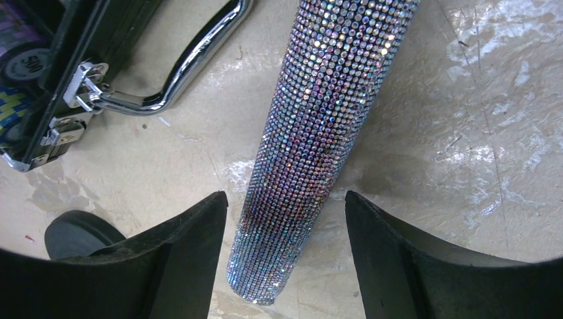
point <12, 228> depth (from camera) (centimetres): 31.6
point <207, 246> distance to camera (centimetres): 11.2
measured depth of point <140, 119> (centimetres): 18.7
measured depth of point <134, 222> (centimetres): 23.7
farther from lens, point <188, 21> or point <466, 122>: point <188, 21>
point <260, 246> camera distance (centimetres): 14.3
